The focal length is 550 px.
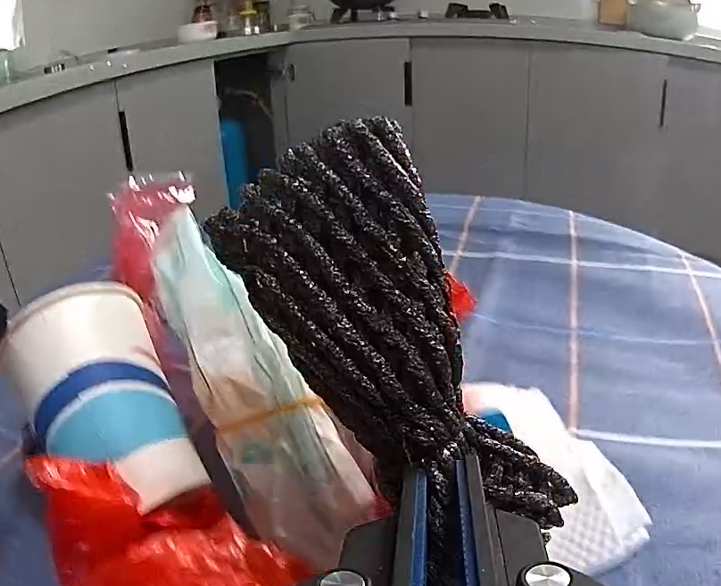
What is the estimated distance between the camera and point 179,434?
7.41 inches

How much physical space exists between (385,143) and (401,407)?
0.193ft

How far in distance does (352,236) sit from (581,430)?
174 mm

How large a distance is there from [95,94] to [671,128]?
1590mm

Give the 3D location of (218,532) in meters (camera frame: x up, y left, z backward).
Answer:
(-0.067, 0.042, -0.144)

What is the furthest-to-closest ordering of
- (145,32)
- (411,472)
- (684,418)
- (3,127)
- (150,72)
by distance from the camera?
(145,32) → (150,72) → (3,127) → (684,418) → (411,472)

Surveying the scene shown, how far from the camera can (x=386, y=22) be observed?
1.671m

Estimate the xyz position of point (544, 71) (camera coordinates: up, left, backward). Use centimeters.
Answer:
(69.7, -54.9, -154.8)

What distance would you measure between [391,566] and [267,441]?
0.356 ft

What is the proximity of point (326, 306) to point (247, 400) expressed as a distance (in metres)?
0.084

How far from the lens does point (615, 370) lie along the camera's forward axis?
0.275m

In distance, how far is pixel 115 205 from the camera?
9.95 inches

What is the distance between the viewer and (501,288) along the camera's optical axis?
367mm

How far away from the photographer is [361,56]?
1.724 metres

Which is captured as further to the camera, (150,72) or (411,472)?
(150,72)

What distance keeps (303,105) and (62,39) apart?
0.900m

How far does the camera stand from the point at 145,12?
181.9 cm

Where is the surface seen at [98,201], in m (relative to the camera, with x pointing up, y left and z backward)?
(0.213, 0.596, -1.140)

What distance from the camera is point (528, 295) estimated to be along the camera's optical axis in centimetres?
35.5

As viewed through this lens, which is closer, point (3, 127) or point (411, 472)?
point (411, 472)

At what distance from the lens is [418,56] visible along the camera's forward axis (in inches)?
65.54

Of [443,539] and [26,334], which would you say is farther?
[26,334]

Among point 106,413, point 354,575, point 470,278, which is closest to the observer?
point 354,575
